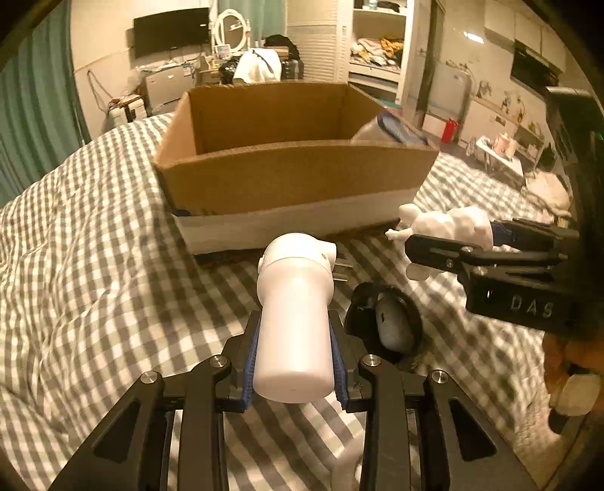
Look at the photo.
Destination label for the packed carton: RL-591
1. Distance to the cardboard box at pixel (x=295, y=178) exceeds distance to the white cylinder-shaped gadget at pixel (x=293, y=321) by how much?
about 4.9 centimetres
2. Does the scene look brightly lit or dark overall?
Bright
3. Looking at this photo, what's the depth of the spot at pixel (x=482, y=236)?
about 10.9 centimetres
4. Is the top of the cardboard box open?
Yes, it's open.
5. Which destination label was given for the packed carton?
RL-591
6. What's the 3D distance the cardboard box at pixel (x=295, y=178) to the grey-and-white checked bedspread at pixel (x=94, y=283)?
about 20.8 centimetres
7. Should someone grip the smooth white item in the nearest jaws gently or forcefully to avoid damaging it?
Gently
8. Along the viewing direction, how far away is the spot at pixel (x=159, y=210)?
about 22.6 centimetres
